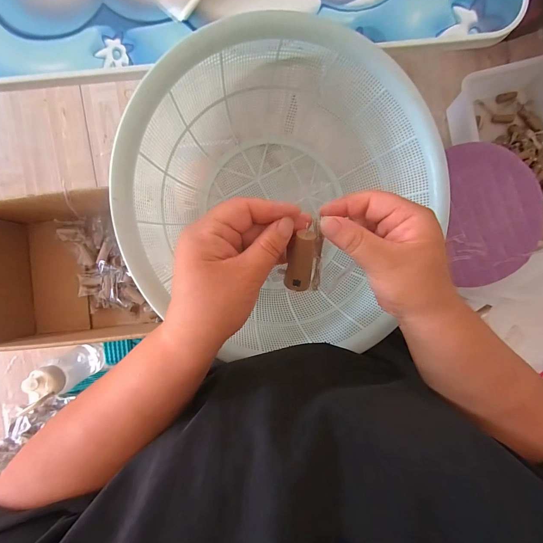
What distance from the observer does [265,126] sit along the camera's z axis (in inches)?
14.14

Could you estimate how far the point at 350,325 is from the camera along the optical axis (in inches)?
12.89

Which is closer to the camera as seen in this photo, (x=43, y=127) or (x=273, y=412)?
(x=273, y=412)

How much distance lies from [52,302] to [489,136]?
120.9cm

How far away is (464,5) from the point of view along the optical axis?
0.944ft

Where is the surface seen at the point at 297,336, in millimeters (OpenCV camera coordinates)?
(30, 75, 329)

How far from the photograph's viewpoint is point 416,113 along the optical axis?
11.64 inches

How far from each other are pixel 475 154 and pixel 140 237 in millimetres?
611

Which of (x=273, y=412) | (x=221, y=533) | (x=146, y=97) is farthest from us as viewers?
(x=146, y=97)

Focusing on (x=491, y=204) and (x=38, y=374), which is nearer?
(x=491, y=204)

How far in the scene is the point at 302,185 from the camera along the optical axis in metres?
0.383

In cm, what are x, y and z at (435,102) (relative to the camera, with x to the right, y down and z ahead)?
(45.0, -46.4, 77.5)

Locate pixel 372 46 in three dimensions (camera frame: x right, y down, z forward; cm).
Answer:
(9.7, -21.7, 27.3)

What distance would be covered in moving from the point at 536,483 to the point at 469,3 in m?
0.417

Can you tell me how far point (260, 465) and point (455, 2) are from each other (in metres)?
0.449

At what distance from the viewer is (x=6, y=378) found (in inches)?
32.86

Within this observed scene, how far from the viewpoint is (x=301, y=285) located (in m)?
0.233

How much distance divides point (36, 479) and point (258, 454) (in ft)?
0.535

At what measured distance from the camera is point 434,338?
0.211m

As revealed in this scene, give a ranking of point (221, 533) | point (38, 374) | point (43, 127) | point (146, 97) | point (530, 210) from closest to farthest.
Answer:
1. point (221, 533)
2. point (146, 97)
3. point (530, 210)
4. point (38, 374)
5. point (43, 127)

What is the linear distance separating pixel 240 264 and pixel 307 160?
250 millimetres

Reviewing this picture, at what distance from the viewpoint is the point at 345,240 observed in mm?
205
